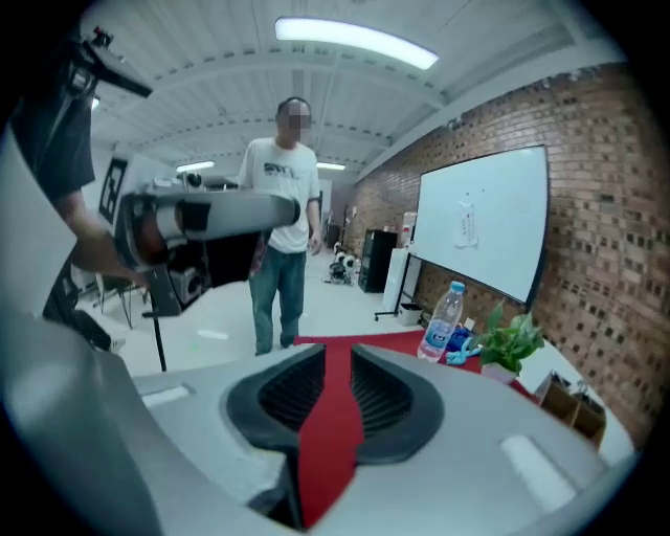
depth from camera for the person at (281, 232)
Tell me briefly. 0.87 m, roughly.
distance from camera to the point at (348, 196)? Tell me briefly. 4.77 m, roughly.
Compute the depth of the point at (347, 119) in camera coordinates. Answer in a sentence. It's 2.17 m away.
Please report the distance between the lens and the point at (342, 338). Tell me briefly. 0.46 m or so.
